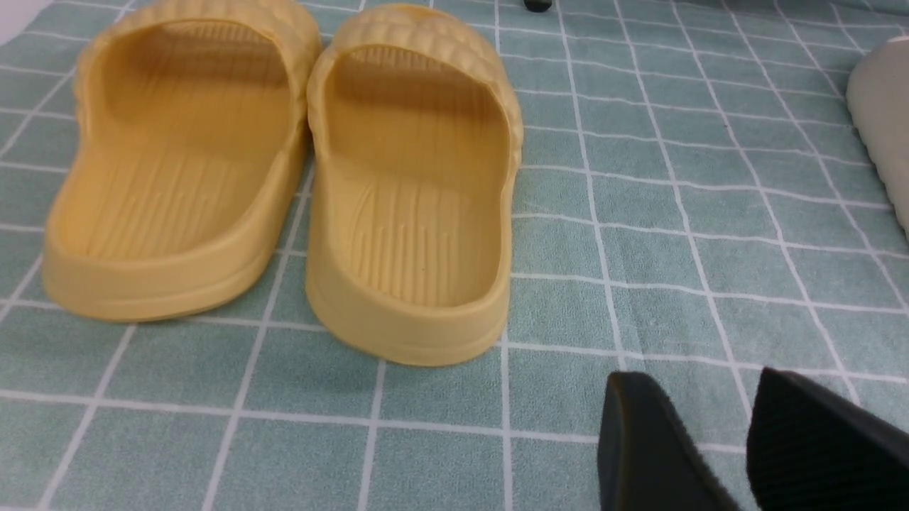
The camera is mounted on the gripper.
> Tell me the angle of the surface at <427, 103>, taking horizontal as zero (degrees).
6 deg.
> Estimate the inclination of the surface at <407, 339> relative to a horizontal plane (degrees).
78 deg.
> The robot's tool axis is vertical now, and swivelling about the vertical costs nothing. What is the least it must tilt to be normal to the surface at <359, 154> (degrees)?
17 deg.
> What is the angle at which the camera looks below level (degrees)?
45 deg.
